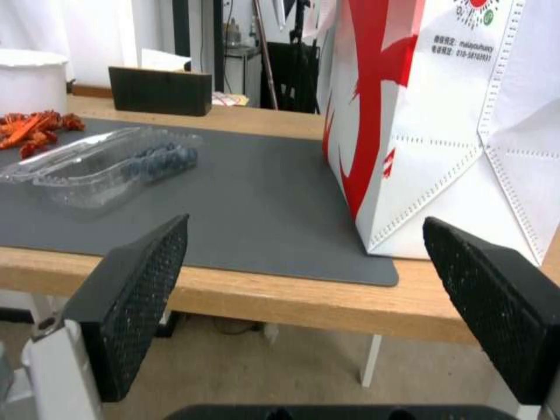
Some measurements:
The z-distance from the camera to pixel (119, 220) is 12 inches.
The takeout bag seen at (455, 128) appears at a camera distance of 10 inches.
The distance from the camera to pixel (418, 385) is 44 inches.
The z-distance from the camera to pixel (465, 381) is 45 inches.
